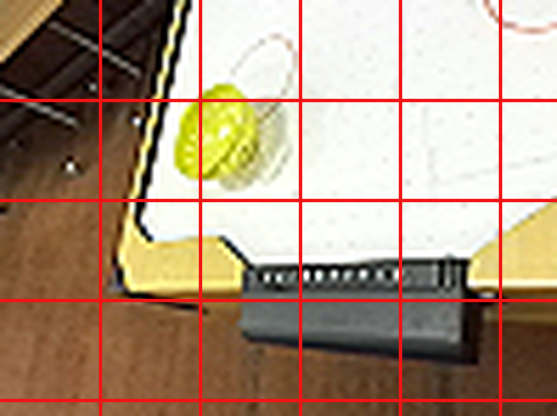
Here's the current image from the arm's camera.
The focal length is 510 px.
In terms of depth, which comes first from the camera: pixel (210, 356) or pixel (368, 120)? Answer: Pixel (368, 120).
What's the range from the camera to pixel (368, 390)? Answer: 1.25 metres.
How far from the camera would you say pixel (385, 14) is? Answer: 0.52 metres.
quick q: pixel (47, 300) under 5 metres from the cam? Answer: Yes.
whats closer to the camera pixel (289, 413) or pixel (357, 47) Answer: Pixel (357, 47).
